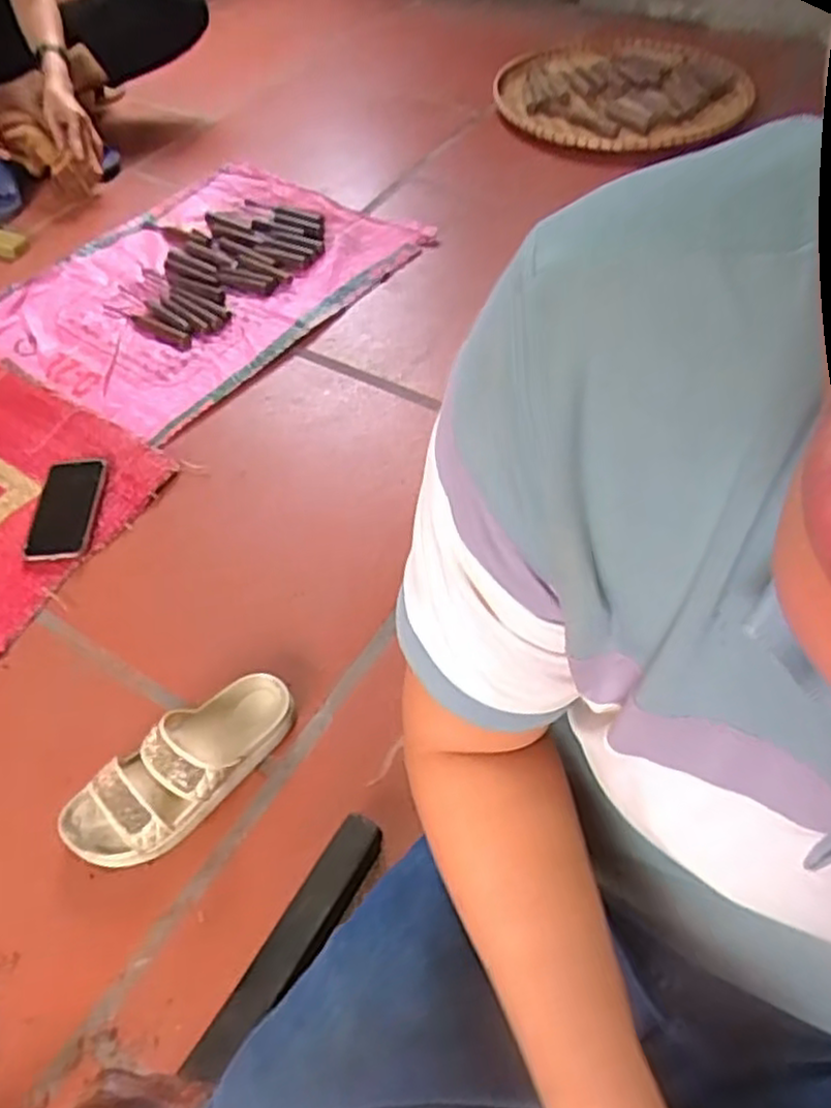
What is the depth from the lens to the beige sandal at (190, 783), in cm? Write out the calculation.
Edge pixels: (77, 857), (283, 681)
True span across the view ≈ 25.1 cm
Span in the image = √((283 - 77)² + (857 - 681)²) = 271 px
Focal length ≈ 740 px
Depth = focal length × true span / span in the image = 740 × 25.1 / 271 = 68.5 cm
